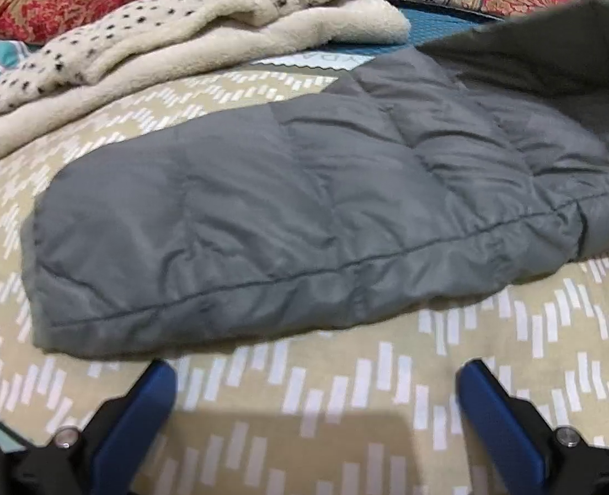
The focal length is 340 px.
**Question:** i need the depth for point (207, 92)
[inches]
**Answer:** 8.5

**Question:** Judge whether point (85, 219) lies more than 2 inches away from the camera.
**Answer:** Yes

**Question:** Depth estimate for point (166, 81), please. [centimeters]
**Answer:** 24.0

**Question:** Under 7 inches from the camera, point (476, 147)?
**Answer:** Yes

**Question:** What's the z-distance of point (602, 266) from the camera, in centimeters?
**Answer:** 11.4

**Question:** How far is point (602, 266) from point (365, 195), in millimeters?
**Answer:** 121

